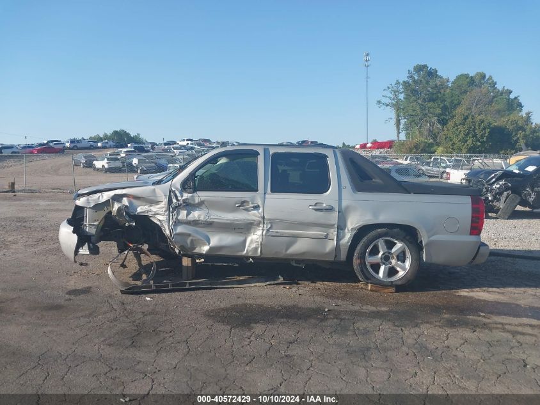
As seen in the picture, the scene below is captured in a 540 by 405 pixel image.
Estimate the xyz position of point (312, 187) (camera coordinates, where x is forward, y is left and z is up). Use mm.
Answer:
(6445, -535, 193)

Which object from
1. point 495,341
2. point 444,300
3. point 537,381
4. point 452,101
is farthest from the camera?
point 452,101

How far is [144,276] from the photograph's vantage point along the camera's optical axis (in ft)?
23.0

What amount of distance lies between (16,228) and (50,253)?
312 cm

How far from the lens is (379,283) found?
6.37 meters

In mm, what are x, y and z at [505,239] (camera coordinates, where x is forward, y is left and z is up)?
(10466, -4807, -759)

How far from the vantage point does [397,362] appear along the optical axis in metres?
4.43

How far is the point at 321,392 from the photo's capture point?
3.89 m

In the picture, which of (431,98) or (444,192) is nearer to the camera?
(444,192)

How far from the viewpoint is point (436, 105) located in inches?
2923

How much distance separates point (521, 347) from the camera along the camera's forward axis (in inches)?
188

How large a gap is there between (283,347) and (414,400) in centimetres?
133

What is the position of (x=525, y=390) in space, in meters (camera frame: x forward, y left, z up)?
(3.95, -1.97, -1.45)

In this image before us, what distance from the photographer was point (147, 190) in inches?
255

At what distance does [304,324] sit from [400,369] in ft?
4.15

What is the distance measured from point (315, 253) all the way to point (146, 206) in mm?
2203

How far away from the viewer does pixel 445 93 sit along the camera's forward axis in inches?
3019

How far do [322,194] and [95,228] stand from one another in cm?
294

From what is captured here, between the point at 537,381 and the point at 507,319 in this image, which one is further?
the point at 507,319

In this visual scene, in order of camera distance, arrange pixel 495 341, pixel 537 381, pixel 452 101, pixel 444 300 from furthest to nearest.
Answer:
pixel 452 101
pixel 444 300
pixel 495 341
pixel 537 381

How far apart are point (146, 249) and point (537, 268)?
5.93 m

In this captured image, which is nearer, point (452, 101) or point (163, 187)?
point (163, 187)

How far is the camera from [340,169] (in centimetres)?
651
